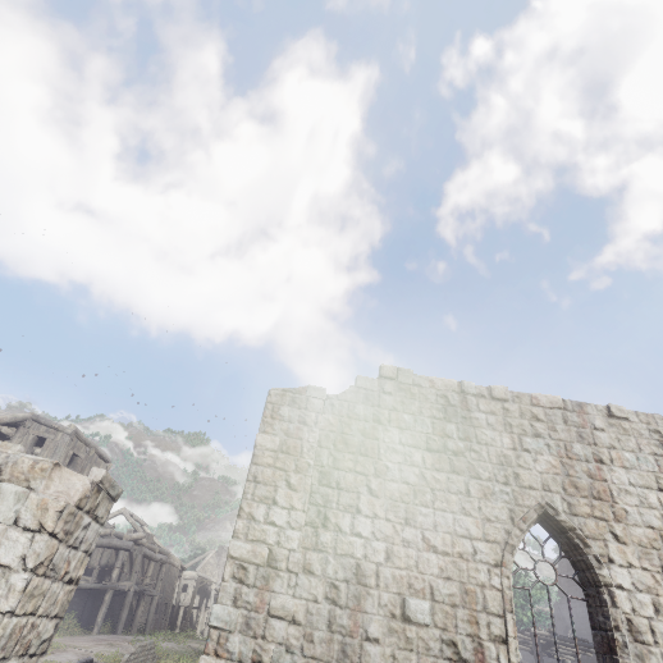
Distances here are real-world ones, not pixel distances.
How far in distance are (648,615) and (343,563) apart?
18.6ft

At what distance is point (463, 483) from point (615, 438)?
3917 mm

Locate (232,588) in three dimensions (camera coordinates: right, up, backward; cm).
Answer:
(-176, -459, -685)

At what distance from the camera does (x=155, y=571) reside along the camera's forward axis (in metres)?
32.3

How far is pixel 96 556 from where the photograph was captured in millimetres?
25186

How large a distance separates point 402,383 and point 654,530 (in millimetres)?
5839

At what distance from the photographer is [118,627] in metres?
22.7

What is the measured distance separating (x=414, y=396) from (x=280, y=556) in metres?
4.78

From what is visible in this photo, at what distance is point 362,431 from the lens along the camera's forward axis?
30.4 ft

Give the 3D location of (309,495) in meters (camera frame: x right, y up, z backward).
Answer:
(-0.48, -3.46, -8.22)

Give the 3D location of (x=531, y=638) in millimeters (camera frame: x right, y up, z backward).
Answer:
(13111, -20376, -26436)

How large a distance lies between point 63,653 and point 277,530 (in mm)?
14693

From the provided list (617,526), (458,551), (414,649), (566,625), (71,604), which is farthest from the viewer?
(566,625)

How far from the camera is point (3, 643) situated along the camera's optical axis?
6105 mm

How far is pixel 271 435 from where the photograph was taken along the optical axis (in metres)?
8.65

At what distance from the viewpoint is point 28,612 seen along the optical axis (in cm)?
669

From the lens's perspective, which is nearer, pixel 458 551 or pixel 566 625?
pixel 458 551

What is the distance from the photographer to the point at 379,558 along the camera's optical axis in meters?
7.69

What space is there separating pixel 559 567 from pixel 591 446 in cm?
3921

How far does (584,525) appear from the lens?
845cm

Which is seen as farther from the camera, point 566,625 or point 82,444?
point 566,625

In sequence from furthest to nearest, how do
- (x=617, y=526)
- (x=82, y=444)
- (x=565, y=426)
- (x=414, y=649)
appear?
(x=82, y=444)
(x=565, y=426)
(x=617, y=526)
(x=414, y=649)

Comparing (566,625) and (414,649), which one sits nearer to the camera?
(414,649)
